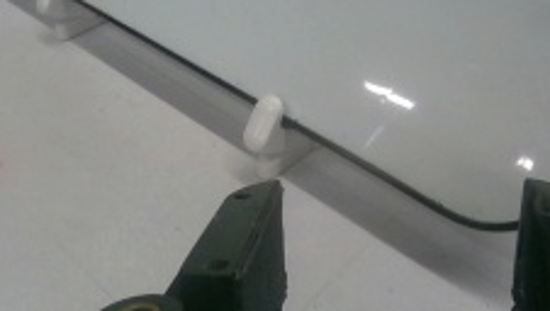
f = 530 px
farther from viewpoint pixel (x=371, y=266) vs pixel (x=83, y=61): Pixel (x=83, y=61).
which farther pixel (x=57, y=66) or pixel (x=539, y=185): Pixel (x=57, y=66).
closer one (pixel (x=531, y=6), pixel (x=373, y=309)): Pixel (x=531, y=6).
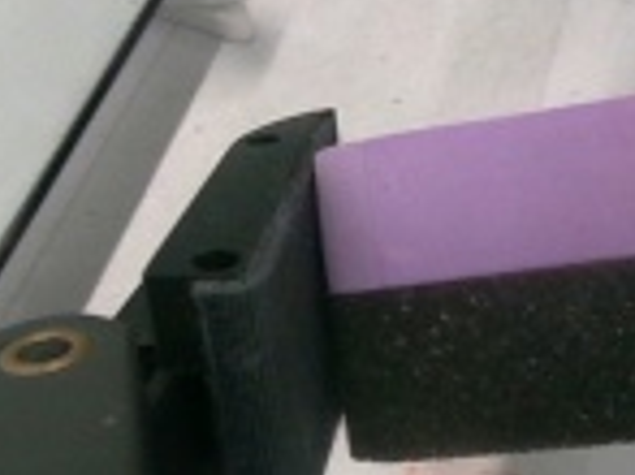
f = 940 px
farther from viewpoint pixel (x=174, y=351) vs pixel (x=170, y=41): Pixel (x=170, y=41).
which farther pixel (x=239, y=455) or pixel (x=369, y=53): Pixel (x=369, y=53).
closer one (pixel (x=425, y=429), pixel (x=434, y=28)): Pixel (x=425, y=429).
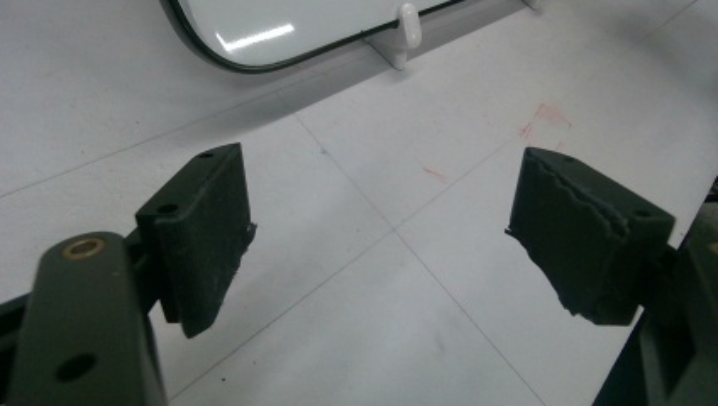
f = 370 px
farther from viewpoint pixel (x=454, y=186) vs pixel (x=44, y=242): Pixel (x=454, y=186).
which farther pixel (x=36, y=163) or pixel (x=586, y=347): Pixel (x=586, y=347).
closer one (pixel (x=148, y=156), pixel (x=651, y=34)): Pixel (x=148, y=156).
